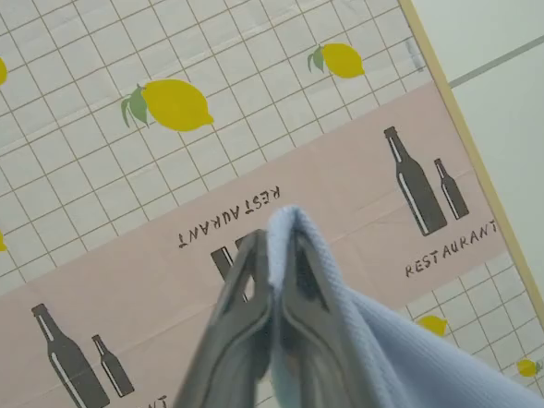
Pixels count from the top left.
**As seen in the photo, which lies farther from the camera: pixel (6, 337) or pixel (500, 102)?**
It would be pixel (500, 102).

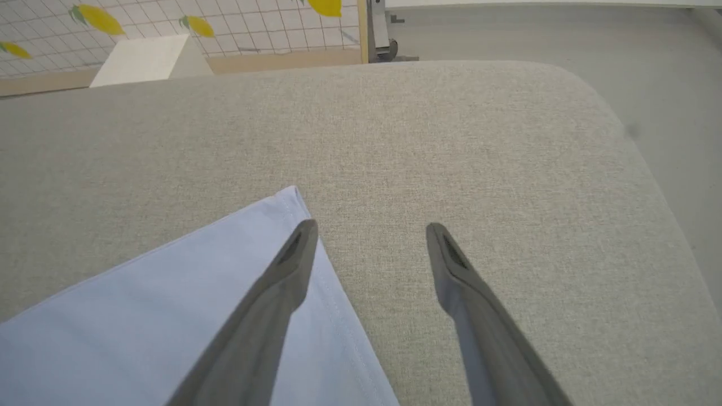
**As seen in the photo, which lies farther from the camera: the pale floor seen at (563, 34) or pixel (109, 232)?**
It would be the pale floor seen at (563, 34).

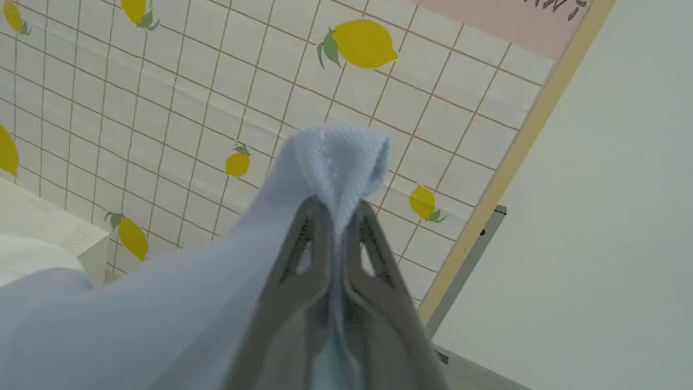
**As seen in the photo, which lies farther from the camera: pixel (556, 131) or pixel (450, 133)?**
It would be pixel (556, 131).

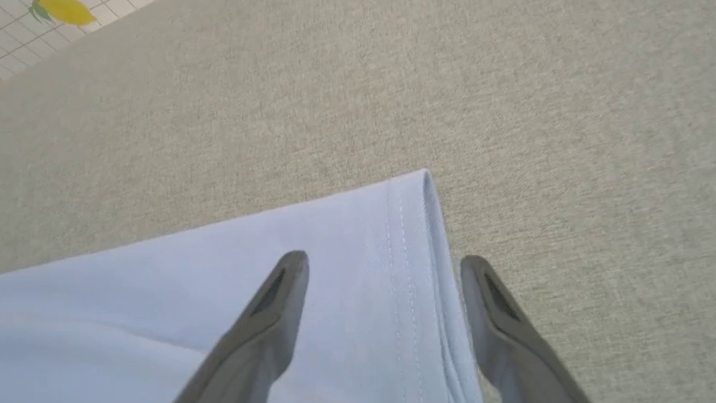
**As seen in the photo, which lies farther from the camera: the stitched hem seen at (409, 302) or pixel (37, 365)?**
It would be pixel (37, 365).

